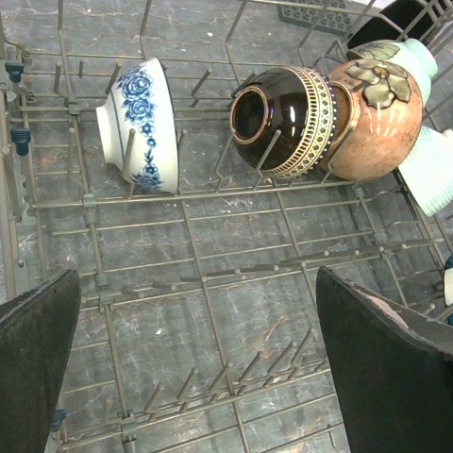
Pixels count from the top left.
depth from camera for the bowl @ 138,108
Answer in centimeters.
31.3 cm
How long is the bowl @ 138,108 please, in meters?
0.094 m
